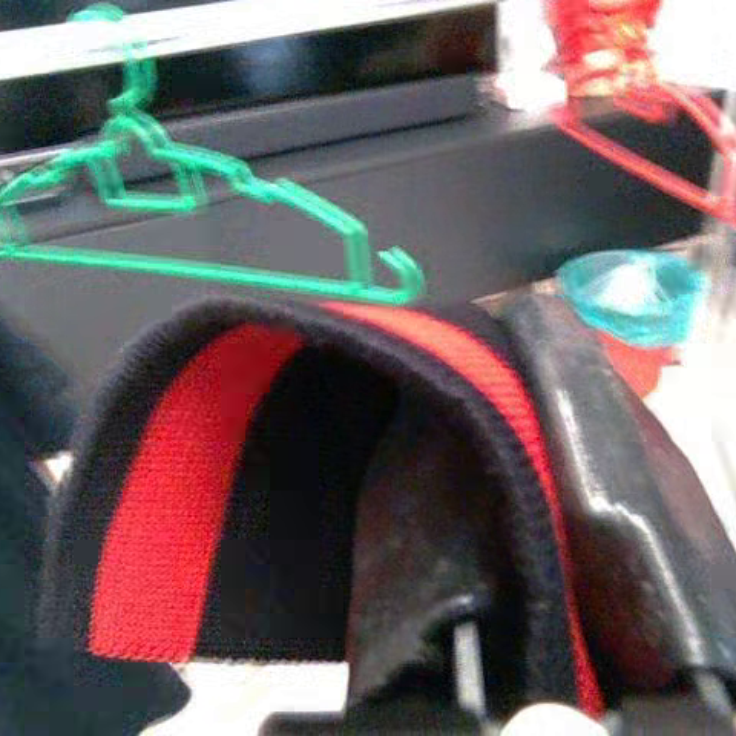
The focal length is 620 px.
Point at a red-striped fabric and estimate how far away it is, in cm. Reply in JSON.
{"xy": [166, 528], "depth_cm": 8.3}
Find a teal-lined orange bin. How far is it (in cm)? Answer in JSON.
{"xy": [640, 298], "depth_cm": 118.5}
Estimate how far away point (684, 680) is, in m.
0.068
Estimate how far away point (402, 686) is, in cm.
7.4
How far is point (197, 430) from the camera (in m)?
0.081
